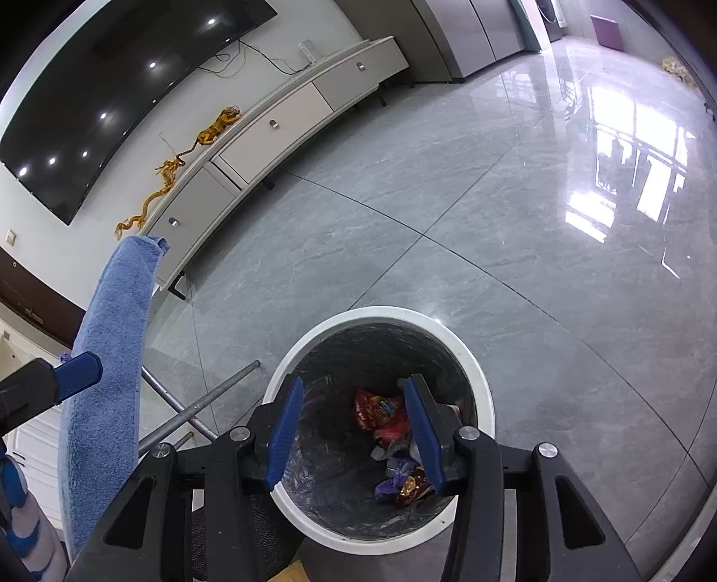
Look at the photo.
As far as I can tell, pixel <200, 269> is 128 centimetres from the camera.
As far as I can tell, pixel <575, 200> is 47 centimetres from the camera.
As far as I can tell, pixel <193, 171> is 95 centimetres from the camera.
As far as I can tell, pixel <274, 504> is 26 centimetres from the camera.
As far as I can tell, pixel <522, 204> is 55 centimetres from the camera.
